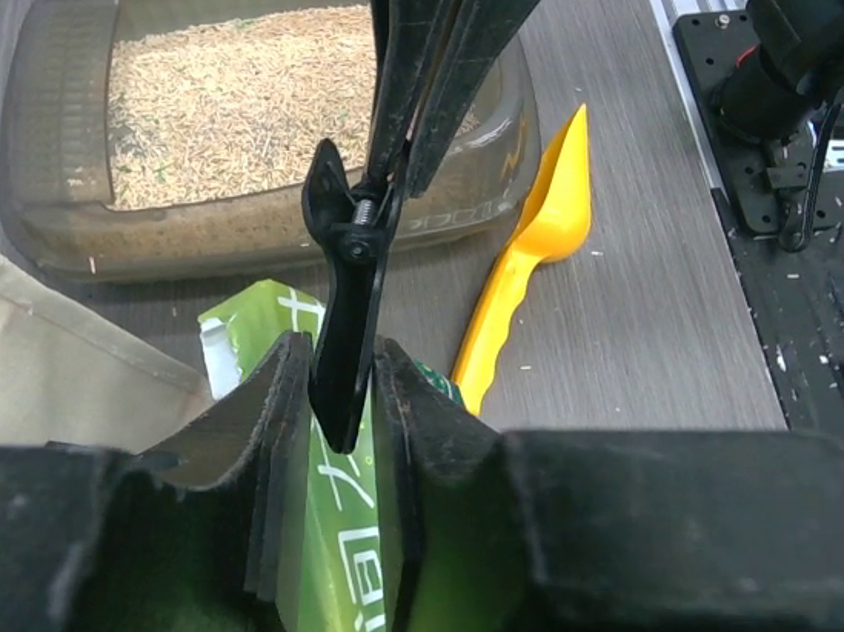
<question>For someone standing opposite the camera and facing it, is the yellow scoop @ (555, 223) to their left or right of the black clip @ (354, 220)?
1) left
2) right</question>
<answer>1)</answer>
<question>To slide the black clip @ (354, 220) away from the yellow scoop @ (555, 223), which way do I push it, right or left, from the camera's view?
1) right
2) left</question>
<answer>2)</answer>
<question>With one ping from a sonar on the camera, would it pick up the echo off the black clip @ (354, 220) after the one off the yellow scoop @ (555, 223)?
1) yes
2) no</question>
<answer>2)</answer>
